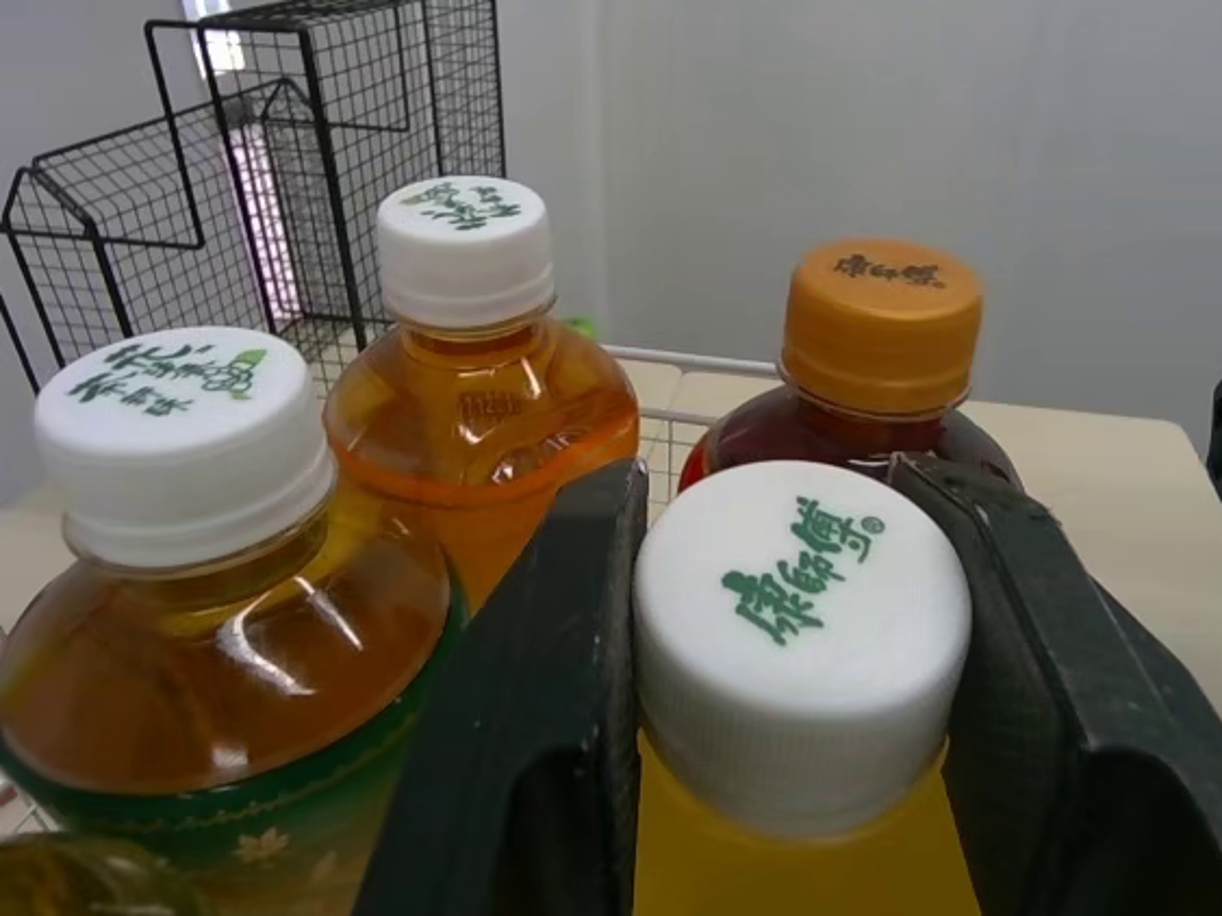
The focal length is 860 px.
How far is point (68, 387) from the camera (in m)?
0.10
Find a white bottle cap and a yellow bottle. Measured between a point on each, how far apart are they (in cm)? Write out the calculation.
White bottle cap: at (804, 600), depth ≈ 7.5 cm
Yellow bottle: at (485, 404), depth ≈ 15.7 cm
Gap across the image ≈ 5.1 cm
Depth gap = 15.7 - 7.5 = 8.2 cm
Straight-line distance = √(gap across the image² + depth gap²) = √(5.1² + 8.2²) = 9.7 cm
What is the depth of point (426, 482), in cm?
15.4
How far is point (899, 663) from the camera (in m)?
0.07
